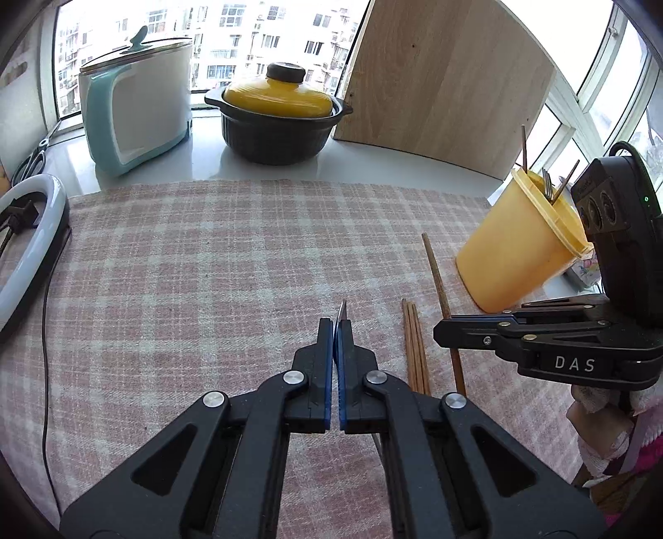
* **range to point <300, 164>:** 32.7cm.
* **distance from camera to point <378, 230>:** 28.5cm.
* **point <135, 324>–point <378, 230> distance:** 25.8cm.
